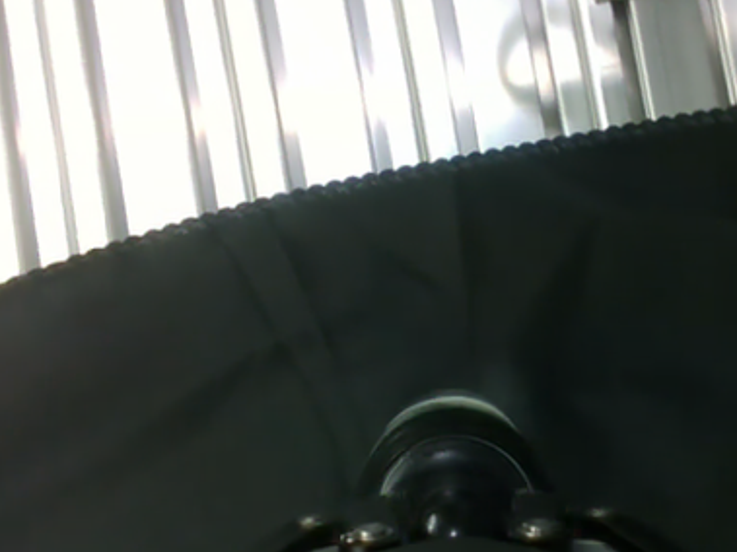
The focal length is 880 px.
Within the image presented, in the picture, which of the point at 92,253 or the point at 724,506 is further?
the point at 92,253

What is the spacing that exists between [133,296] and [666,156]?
0.242 m

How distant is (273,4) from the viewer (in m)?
0.403

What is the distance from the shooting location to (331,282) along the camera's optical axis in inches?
15.28

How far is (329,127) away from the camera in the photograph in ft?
1.303

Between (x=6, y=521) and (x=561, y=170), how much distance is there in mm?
281

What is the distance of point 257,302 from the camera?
390mm

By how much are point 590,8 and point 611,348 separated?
15.4 cm

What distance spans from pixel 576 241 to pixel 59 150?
0.761 ft

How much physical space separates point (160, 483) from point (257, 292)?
0.091 m

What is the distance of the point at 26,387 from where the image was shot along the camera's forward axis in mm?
398

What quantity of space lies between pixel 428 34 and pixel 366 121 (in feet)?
0.160

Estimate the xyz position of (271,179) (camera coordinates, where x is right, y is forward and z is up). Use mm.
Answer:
(-43, 398, 43)

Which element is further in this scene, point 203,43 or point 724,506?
point 203,43

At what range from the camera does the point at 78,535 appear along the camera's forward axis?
39.3 centimetres

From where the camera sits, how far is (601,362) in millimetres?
377

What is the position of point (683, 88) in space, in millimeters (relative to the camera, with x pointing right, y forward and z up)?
(141, 382, 85)

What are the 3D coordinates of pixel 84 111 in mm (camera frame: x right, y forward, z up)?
(-125, 407, 73)

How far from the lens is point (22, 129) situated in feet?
1.343

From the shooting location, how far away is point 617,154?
38.1cm

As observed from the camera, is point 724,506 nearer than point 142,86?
Yes
